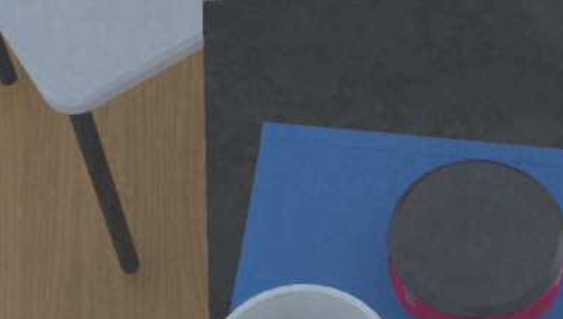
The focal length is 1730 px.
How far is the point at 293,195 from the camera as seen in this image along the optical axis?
0.88 meters

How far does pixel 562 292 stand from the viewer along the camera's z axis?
2.760 ft

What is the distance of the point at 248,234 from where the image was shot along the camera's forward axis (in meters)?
0.87

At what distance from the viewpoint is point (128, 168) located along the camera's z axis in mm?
2517

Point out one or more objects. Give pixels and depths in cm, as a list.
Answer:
- can (476, 250): 81.7 cm

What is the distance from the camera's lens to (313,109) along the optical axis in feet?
5.37
